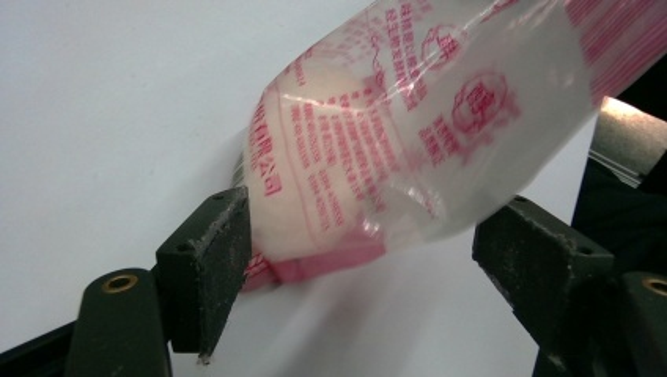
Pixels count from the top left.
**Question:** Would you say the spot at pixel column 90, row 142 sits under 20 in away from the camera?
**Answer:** yes

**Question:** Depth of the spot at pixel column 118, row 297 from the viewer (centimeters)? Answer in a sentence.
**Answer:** The spot at pixel column 118, row 297 has a depth from the camera of 6.1 cm.

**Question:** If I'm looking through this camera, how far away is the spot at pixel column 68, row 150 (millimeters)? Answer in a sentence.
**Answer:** The depth of the spot at pixel column 68, row 150 is 191 mm.

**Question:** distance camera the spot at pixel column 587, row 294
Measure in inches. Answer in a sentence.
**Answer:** The spot at pixel column 587, row 294 has a depth from the camera of 2.7 in.

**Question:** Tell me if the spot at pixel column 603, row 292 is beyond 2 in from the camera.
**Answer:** yes

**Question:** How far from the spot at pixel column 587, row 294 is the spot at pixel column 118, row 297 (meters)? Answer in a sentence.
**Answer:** The estimated distance from the spot at pixel column 587, row 294 to the spot at pixel column 118, row 297 is 0.090 m.

